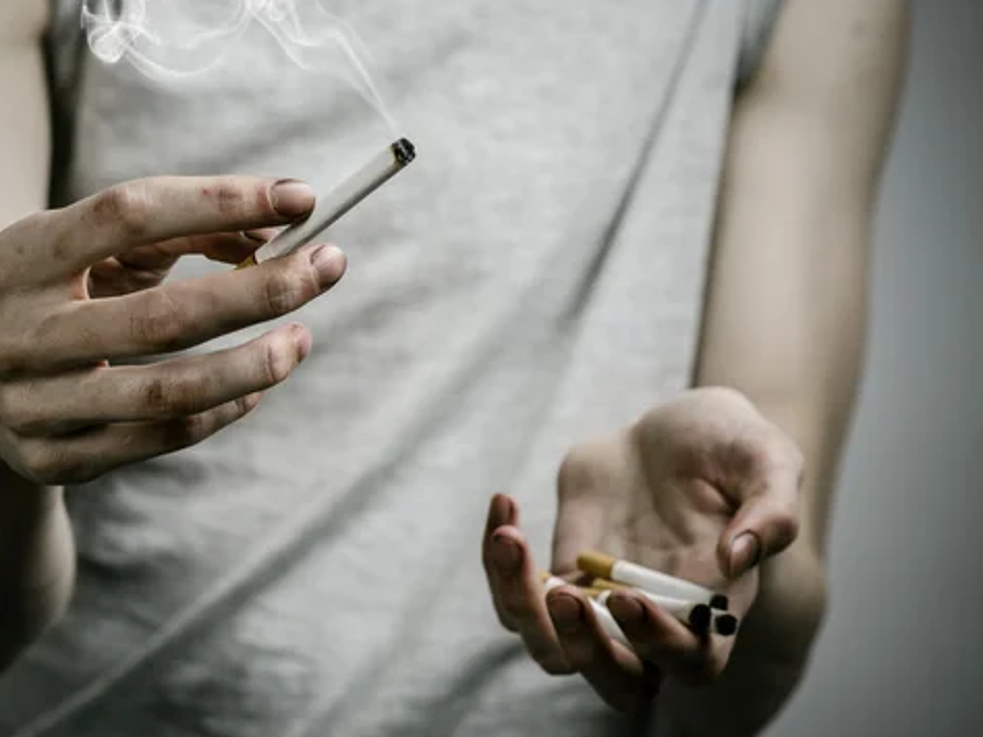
### Tell me the width of the cigarette butt at pixel 339,202 in the real world.
0.008 m.

### What's the range from the camera to the cigarette butt at pixel 339,202?
0.471 m.

